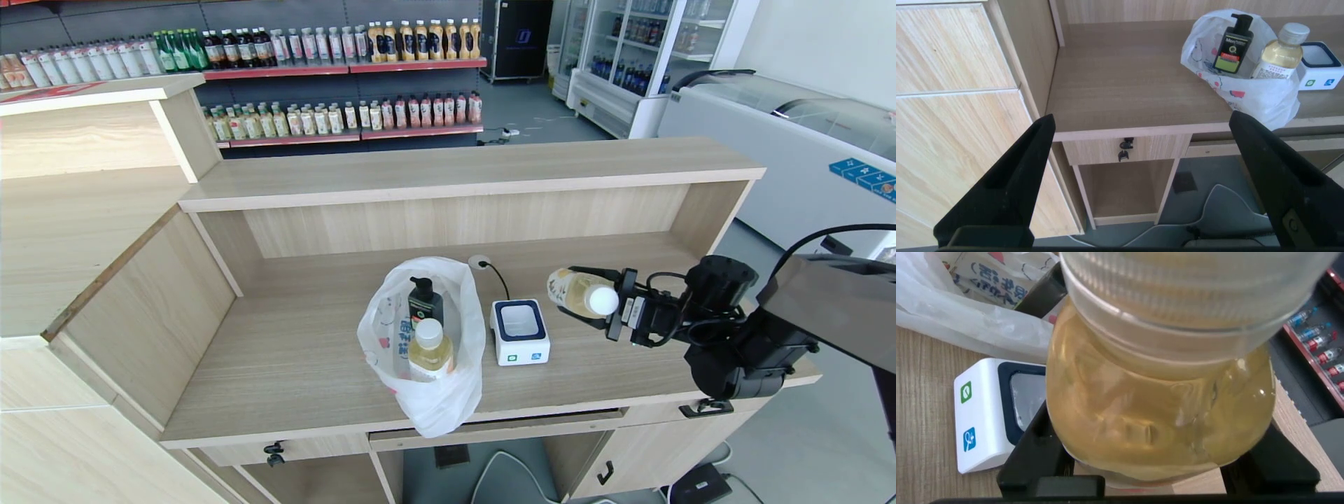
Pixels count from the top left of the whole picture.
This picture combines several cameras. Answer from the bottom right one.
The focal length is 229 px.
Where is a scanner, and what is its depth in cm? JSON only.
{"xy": [994, 420], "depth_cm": 19.4}
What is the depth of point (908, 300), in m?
0.196
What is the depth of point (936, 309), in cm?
20.5
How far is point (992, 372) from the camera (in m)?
0.214
